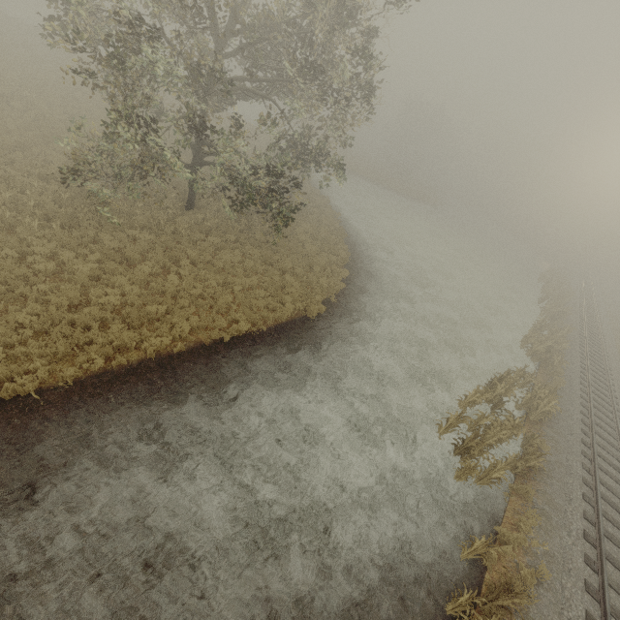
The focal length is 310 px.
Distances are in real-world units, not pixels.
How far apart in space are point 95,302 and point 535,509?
16638 millimetres

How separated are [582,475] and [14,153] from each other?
29.4m

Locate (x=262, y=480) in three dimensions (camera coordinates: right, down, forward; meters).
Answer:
(-1.36, 4.83, 8.80)

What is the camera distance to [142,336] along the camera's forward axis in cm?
1020

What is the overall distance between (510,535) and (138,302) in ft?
48.4

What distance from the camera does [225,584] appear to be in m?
6.84

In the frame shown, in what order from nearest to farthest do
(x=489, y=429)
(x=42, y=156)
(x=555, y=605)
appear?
1. (x=555, y=605)
2. (x=489, y=429)
3. (x=42, y=156)

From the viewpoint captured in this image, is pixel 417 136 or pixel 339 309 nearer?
pixel 339 309

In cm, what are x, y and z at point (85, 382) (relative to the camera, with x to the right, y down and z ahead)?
(-631, 203, 873)

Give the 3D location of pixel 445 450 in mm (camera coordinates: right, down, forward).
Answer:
(5402, 5634, 12391)

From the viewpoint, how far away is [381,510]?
952cm

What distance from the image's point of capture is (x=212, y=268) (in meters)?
14.3

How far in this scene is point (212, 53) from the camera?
16375 millimetres

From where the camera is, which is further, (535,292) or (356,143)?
(356,143)

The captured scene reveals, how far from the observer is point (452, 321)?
21.8 meters

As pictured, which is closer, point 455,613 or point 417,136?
point 455,613

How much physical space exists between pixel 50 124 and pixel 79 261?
14.0 meters

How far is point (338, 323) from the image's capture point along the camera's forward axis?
15.9m

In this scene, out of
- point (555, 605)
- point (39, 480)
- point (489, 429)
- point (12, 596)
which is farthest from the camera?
point (489, 429)

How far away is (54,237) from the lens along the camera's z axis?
38.2ft

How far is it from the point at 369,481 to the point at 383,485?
49 centimetres
